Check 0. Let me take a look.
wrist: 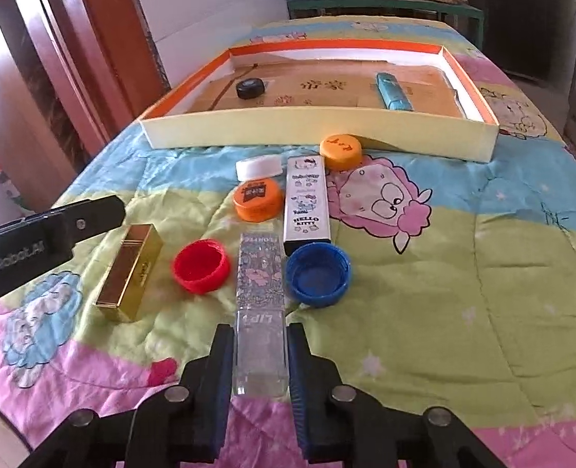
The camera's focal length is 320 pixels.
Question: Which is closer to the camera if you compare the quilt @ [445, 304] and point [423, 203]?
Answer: The quilt @ [445, 304]

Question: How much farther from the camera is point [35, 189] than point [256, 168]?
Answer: Roughly 368 millimetres

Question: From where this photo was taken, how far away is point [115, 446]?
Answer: Roughly 56 millimetres

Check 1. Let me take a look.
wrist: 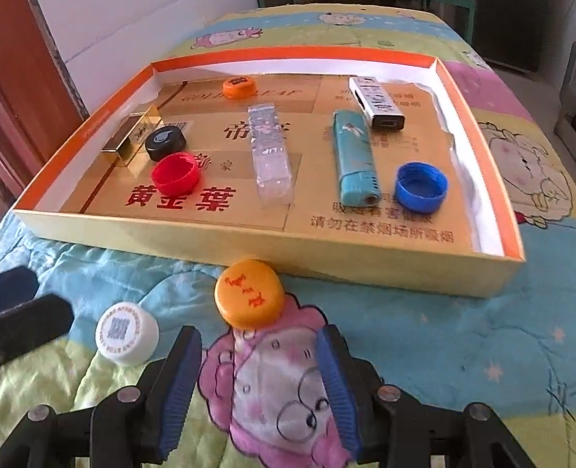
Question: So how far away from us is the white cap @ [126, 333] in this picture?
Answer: Roughly 122 millimetres

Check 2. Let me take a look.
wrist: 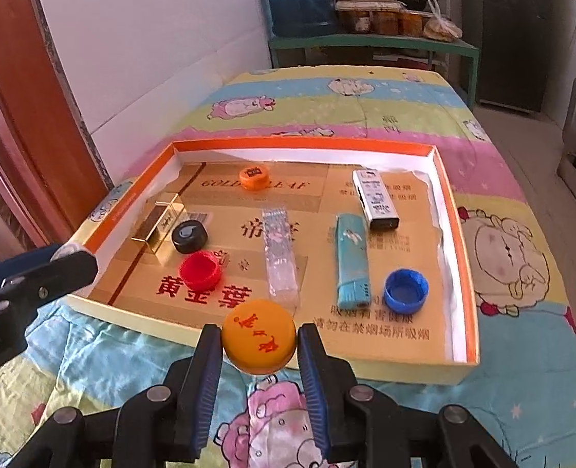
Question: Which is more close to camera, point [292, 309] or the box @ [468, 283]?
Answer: The box @ [468, 283]

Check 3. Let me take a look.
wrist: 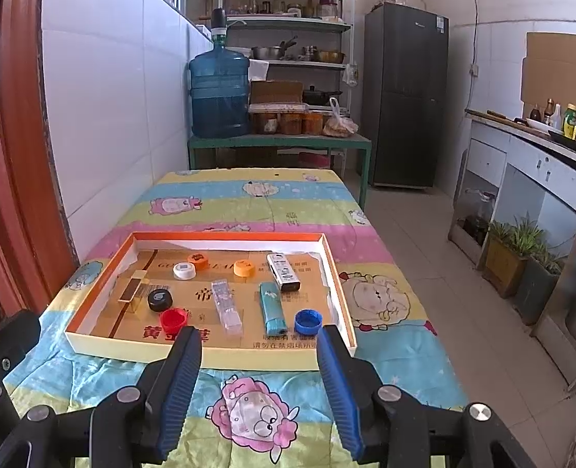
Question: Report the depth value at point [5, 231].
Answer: Roughly 304 millimetres

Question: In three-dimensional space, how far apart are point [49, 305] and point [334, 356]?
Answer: Roughly 420 millimetres

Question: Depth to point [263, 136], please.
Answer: Roughly 1335 millimetres

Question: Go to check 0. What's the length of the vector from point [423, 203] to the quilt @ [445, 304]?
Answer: Roughly 71 millimetres

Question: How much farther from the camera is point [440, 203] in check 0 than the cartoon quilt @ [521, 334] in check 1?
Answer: 64 millimetres

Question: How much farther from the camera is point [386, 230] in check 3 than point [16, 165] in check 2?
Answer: 1523 millimetres

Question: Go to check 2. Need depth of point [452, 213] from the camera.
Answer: Roughly 221 millimetres

